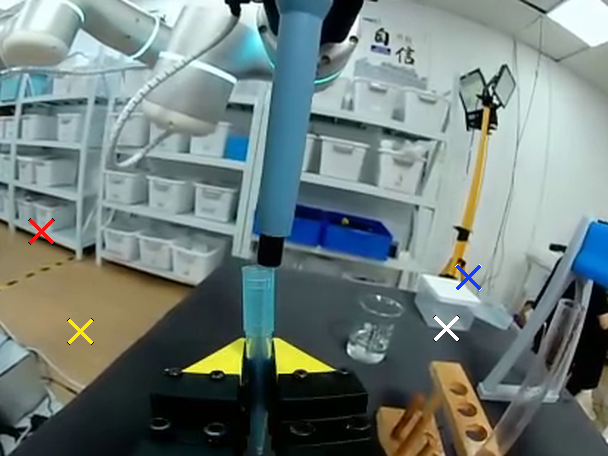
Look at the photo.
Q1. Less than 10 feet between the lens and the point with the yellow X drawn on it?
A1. yes

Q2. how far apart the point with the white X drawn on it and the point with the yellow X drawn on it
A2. 5.4 feet

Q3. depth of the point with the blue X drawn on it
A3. 7.6 feet

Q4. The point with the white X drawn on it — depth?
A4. 1.8 feet

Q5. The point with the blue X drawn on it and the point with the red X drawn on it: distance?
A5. 12.4 feet

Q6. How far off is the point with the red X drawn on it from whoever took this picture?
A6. 6.8 feet

